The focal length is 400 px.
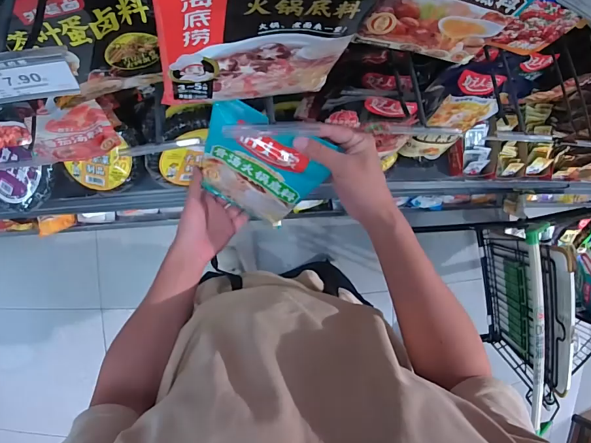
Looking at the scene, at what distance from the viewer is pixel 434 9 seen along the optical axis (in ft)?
1.05

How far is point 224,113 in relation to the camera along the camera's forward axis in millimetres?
453

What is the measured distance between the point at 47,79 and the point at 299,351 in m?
0.31

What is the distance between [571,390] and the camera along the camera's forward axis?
199.1 cm

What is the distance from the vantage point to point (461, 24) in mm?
340

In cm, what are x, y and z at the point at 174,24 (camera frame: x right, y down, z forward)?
(-7.1, -12.2, 21.8)

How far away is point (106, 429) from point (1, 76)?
0.31m

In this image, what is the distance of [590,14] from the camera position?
0.509ft

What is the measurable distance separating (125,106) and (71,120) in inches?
6.86

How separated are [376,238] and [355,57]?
0.25 metres

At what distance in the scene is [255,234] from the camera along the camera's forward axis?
150.5 cm

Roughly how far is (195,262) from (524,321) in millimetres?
967

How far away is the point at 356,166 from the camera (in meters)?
0.44

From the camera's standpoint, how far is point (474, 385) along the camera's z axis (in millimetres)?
375

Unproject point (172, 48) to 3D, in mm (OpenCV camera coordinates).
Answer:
(-80, -117, 243)

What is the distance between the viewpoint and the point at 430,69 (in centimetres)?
52.4

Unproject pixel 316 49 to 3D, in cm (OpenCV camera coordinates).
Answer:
(1.8, -12.8, 28.1)
